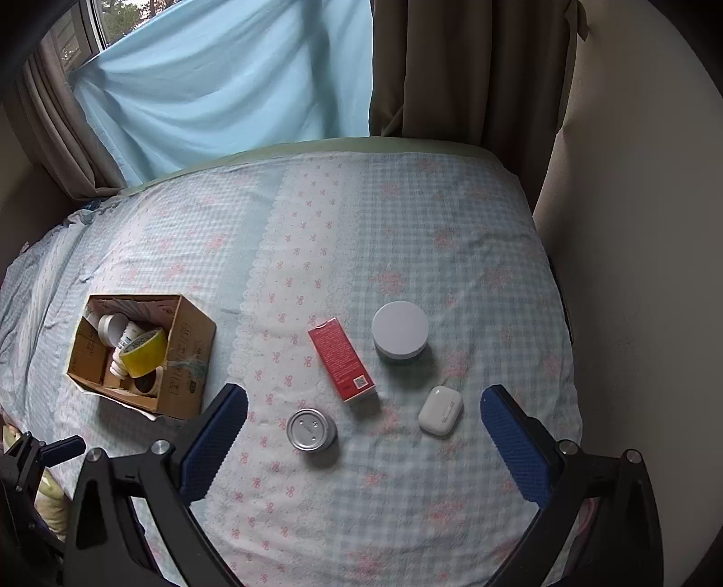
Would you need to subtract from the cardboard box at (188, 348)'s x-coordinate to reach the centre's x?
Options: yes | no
no
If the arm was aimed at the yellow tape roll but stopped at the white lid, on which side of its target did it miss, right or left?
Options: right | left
right
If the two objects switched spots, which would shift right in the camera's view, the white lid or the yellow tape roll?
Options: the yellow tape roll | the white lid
the yellow tape roll
